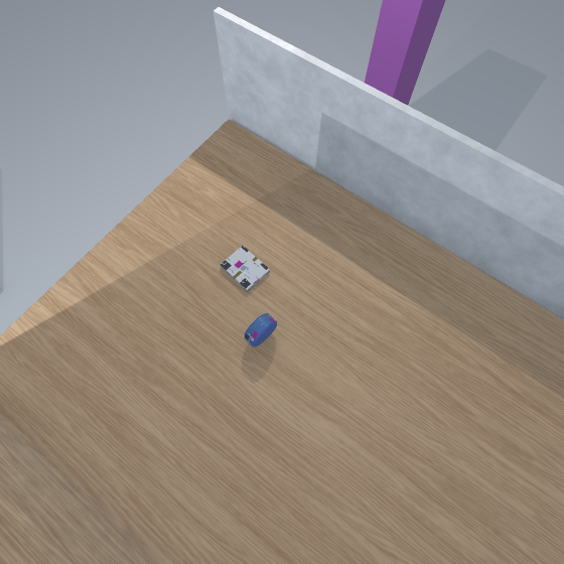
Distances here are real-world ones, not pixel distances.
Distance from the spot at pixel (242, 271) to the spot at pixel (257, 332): 20.3 centimeters
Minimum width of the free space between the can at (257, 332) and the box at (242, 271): 9.5 centimeters
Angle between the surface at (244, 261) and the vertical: 90 degrees
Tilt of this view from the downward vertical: 23 degrees
